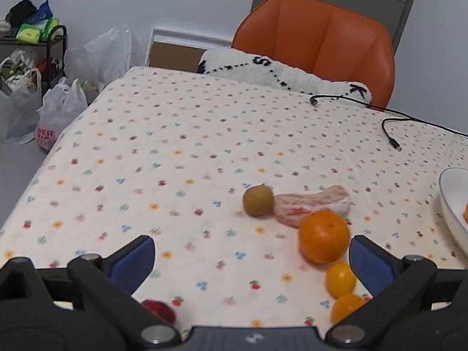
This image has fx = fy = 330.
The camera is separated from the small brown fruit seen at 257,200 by 26.3 centimetres.
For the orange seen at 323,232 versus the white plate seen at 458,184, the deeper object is the white plate.
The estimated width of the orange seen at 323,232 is 3.9 centimetres.
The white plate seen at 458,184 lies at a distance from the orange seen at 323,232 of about 25.6 centimetres.
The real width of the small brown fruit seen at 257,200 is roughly 2.5 centimetres.
